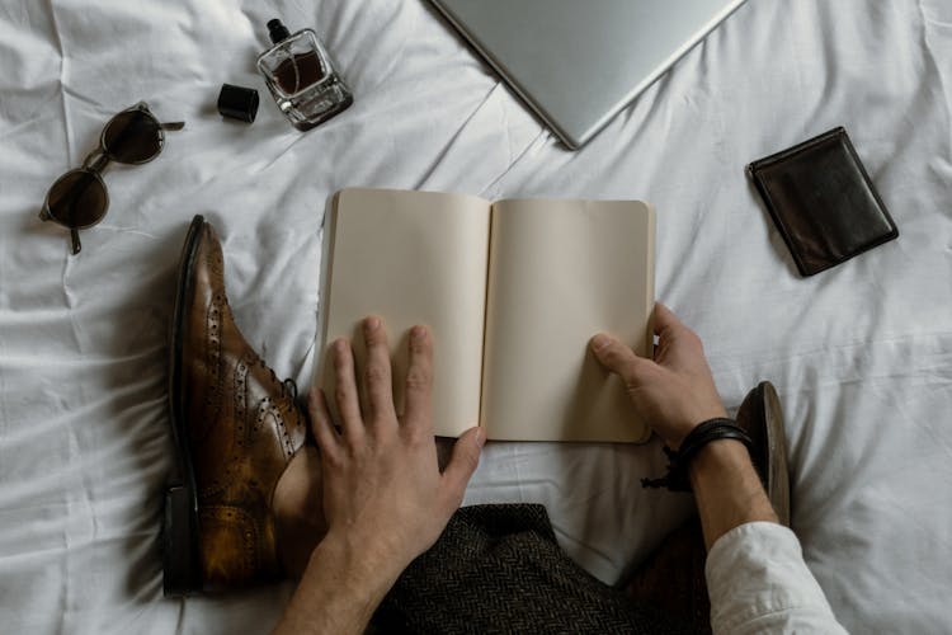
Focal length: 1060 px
The object referred to as the black leather bracelet is roughly 8.6 cm long.
The object referred to as the brown leather brogue shoe at (221, 437) is roughly 29.5 cm long.
The object referred to as the perfume bottle is roughly 9.5 cm long.
Looking through the camera, the brown leather brogue shoe at (221, 437) is about 85.4 cm away.
In reality, the brown leather brogue shoe at (221, 437) is 10.4 cm wide.
The distance between the lens and the perfume bottle is 88.9 cm.
